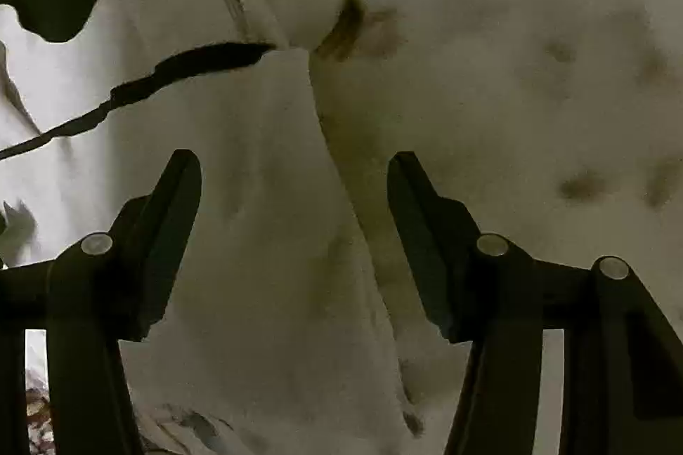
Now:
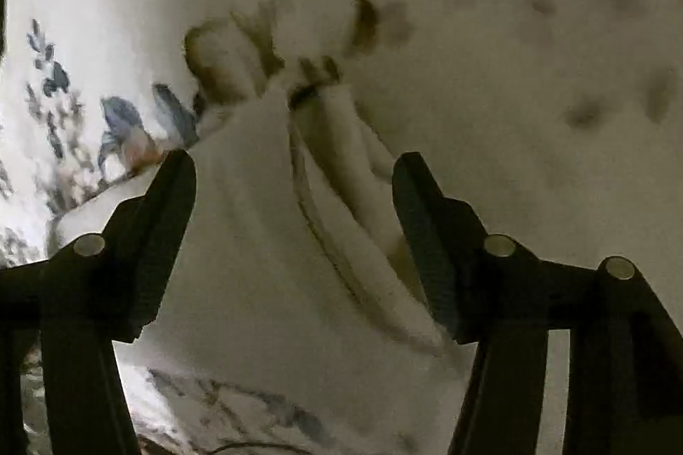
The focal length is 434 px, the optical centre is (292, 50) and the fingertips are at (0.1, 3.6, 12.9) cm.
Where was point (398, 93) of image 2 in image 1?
[370, 112]
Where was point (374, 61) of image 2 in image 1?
[349, 70]
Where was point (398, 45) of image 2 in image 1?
[380, 57]
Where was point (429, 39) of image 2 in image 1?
[419, 59]
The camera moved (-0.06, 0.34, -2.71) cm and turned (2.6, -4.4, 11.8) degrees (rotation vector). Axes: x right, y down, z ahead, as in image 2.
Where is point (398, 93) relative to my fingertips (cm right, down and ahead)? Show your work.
Same point in image 1: (370, 112)
Lens distortion: too large to triangulate
Estimated depth ≈ 17.5 cm
Right of the camera = (x − centre x) × depth / focal length = (398 − 292) × 17.5 / 434 = 4.3 cm
Down from the camera = (y − centre y) × depth / focal length = (93 − 50) × 17.5 / 434 = 1.7 cm
From the fingertips = (right, down, depth) − fingertips = (4.3, 1.7, 17.5) − (0.1, 3.6, 12.9) = (4.2, -1.9, 4.6) cm
Between the fingers? no
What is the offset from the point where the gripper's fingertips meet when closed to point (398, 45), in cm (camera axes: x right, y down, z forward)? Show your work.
Same point in image 1: (380, 57)
Lens distortion: small
Corrected for the turn = (380, 57) rotated by (-2.6, 4.4, -11.8) degrees = (417, 55)
Disparity in x = 417 − 398 = 19 px
Pixels from centre = 417 − 292 = 125 px
Depth = (focal length × move right − pixels from centre × move ahead) / disparity = (434 × (-0.06) − 125 × (-2.71)) / 19 = (-26.04 − (-338.75)) / 19 = 312.71 / 19 = 16.5 cm
Right of the camera = (x − centre x) × depth / focal length = (398 − 292) × 16.5 / 434 = 4.0 cm
Down from the camera = (y − centre y) × depth / focal length = (45 − 50) × 16.5 / 434 = -0.2 cm
From the fingertips = (right, down, depth) − fingertips = (4.0, -0.2, 16.5) − (0.1, 3.6, 12.9) = (3.9, -3.8, 3.6) cm
Between the fingers? no
